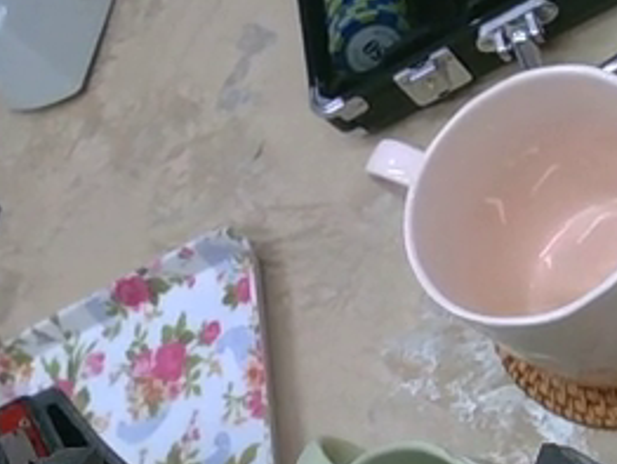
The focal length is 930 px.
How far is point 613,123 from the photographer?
1.012 ft

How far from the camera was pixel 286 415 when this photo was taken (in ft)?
1.427

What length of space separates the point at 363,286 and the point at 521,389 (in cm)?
10.0

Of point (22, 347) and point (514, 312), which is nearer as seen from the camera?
point (514, 312)

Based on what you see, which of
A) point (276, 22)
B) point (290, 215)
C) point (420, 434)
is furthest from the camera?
point (276, 22)

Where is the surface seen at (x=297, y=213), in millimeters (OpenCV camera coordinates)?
(-5, -9, 481)

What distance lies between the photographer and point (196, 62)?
586mm

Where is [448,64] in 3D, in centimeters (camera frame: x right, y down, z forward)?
(6.2, -7.2, 42.0)

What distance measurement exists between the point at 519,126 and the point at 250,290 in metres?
0.181

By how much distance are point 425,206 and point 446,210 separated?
12 mm

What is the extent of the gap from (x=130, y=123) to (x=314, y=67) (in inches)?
7.18

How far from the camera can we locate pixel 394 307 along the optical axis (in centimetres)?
42.2

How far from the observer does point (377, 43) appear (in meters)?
0.450

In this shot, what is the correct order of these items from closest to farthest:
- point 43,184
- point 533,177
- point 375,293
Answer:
1. point 533,177
2. point 375,293
3. point 43,184

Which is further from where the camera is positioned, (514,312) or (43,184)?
(43,184)

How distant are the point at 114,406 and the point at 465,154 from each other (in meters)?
0.273

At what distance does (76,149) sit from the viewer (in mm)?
633

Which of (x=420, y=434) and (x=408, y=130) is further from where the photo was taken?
(x=408, y=130)

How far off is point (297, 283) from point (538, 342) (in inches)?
7.69

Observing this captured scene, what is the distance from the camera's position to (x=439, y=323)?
0.403 meters

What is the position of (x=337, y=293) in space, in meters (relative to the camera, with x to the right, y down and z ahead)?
(0.014, 0.030, 0.445)

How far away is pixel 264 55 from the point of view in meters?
0.547

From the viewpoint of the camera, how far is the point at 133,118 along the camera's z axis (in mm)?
604
